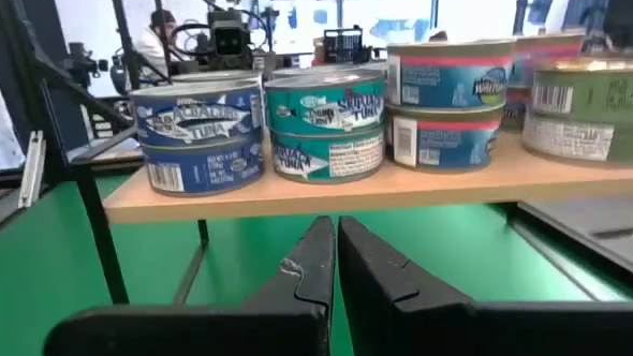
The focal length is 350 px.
**Question:** Estimate depth: the surface at 212,47. Measure in mm. Answer in JSON.
**Answer:** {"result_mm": 524}

**Question:** For this image, determine the depth of the surface at 477,47. Measure in mm. Answer in JSON.
**Answer:** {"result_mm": 218}

**Question:** For this photo, is the surface at 15,82 or the surface at 496,116 closer to the camera? Answer in JSON.
**Answer:** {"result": "surface at 496,116"}

**Question:** Which one's nearer, the surface at 173,127 or the surface at 376,279? Answer in JSON.
**Answer:** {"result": "surface at 376,279"}

**Question:** Please report the distance between the lens and the surface at 535,268. Measure in mm. Answer in JSON.
**Answer:** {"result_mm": 372}

**Question:** how far the surface at 15,82 from the surface at 535,268
Measure in mm. Answer in JSON.
**Answer:** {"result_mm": 884}

**Question:** dist the surface at 477,47 to the surface at 496,116? Measure in mm. Answer in JSON.
**Answer:** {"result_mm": 51}

